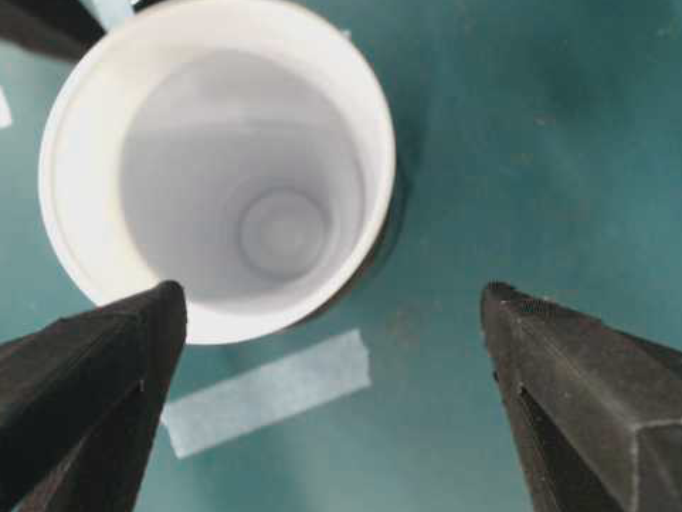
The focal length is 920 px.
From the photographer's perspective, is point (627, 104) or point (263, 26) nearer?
point (263, 26)

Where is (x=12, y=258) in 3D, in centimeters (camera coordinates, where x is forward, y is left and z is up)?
(29.9, 10.7, -0.1)

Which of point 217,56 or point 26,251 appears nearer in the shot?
point 217,56

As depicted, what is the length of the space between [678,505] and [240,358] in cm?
21.7

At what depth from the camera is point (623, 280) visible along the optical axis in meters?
0.272

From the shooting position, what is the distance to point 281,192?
0.280 metres

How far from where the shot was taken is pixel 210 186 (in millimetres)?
260

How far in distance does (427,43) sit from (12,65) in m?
0.133

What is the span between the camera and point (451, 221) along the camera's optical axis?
279mm

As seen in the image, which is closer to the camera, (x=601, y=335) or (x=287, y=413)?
(x=601, y=335)

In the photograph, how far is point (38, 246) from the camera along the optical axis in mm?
298

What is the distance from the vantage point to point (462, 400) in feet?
0.916

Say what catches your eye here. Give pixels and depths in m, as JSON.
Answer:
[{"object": "cup", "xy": [217, 169], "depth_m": 0.258}]

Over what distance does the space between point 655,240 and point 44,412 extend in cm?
21.3

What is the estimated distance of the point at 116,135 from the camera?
221mm

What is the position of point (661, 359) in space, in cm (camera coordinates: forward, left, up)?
(10.9, -3.8, -1.2)

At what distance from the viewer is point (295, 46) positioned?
210mm

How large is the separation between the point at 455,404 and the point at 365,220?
0.095m
